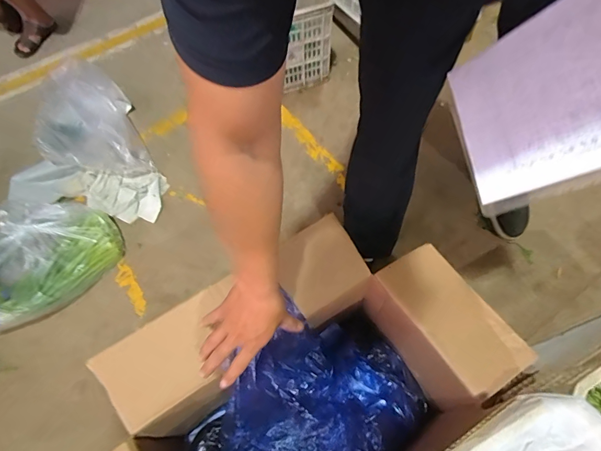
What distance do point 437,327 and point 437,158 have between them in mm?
656

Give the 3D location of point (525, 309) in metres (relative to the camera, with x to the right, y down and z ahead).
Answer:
(0.600, 0.224, 1.021)

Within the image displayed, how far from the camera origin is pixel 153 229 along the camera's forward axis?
1.17 m

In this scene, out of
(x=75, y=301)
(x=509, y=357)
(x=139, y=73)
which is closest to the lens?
(x=509, y=357)

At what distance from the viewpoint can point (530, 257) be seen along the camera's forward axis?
109.5 centimetres

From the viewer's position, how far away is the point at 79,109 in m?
1.25

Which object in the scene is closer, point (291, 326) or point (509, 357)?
point (291, 326)

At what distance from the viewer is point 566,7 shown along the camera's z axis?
1.503 ft

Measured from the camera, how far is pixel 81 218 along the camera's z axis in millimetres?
1099

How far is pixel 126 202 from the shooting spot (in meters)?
1.22

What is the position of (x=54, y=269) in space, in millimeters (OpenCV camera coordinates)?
(-698, 123, 1040)

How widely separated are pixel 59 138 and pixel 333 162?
0.96 m

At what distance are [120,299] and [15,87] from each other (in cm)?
116.4

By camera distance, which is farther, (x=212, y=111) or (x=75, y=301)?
(x=75, y=301)

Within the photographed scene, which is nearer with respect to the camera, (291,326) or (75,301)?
(291,326)

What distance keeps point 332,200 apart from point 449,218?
361 mm

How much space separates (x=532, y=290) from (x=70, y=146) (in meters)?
1.55

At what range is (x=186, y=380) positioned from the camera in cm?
66.3

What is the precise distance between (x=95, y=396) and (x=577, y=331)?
3.983 feet

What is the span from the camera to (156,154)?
4.403 feet

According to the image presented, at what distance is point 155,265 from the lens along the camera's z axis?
111.1 centimetres

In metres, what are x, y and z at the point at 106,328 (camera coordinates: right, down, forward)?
(-0.544, 0.287, 1.033)

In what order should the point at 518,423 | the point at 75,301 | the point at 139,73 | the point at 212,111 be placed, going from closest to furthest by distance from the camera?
the point at 212,111, the point at 518,423, the point at 75,301, the point at 139,73
